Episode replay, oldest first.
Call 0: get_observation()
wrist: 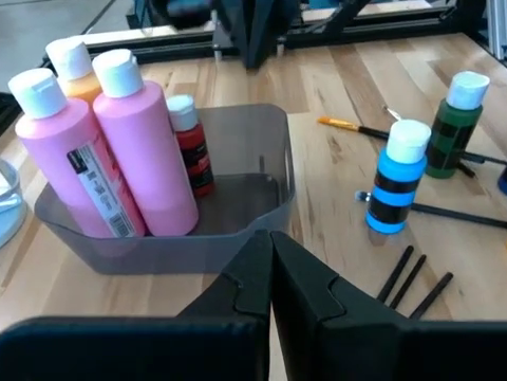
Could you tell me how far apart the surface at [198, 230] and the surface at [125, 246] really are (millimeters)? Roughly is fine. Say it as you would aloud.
eighty millimetres
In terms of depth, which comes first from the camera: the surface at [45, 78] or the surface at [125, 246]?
the surface at [45, 78]
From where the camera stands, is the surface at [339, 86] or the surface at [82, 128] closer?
the surface at [82, 128]
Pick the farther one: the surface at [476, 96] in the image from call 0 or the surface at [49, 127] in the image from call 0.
the surface at [476, 96] in the image from call 0
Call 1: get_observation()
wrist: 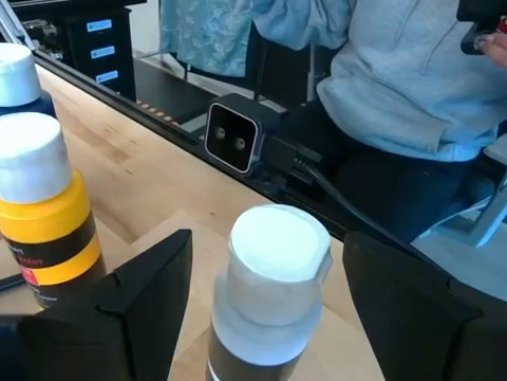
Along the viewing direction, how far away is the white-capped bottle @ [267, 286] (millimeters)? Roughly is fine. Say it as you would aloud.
eighty-three millimetres
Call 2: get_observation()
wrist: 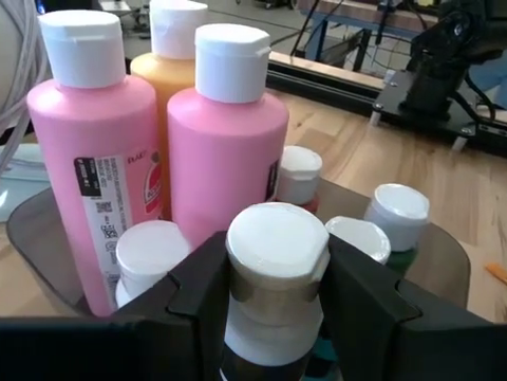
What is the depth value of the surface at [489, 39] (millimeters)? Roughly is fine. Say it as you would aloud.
three hundred seventy-eight millimetres
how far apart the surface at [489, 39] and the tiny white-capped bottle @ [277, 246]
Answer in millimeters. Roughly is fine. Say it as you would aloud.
four hundred twenty-three millimetres
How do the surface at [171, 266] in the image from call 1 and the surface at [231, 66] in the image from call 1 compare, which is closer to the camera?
the surface at [171, 266] in the image from call 1
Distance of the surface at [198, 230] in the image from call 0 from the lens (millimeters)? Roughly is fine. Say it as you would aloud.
three hundred twenty-one millimetres
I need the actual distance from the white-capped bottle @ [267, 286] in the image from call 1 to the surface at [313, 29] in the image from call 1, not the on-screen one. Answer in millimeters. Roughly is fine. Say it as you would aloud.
seven hundred seventy-seven millimetres
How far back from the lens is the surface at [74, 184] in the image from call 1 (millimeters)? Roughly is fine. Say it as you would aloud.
one hundred twenty-five millimetres
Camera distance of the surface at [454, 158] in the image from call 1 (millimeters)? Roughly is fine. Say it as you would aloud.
six hundred seventy-five millimetres
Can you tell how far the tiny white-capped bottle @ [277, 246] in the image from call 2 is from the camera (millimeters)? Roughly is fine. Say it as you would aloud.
eighty-seven millimetres
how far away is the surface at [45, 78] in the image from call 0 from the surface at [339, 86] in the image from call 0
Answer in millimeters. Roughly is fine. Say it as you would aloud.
three hundred ninety millimetres
